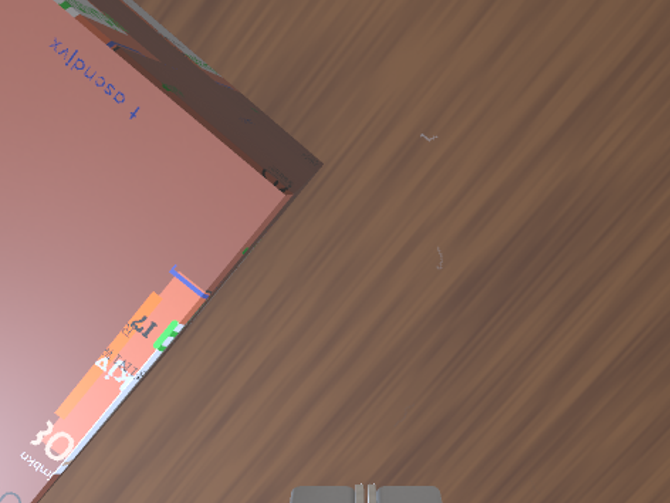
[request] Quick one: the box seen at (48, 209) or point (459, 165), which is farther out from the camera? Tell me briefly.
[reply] That's point (459, 165).
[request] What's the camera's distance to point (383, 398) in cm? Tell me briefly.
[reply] I'd estimate 20.2 centimeters.
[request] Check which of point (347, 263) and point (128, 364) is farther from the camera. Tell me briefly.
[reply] I'd go with point (347, 263).
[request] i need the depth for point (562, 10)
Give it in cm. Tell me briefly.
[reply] I'd estimate 17.8 centimeters.
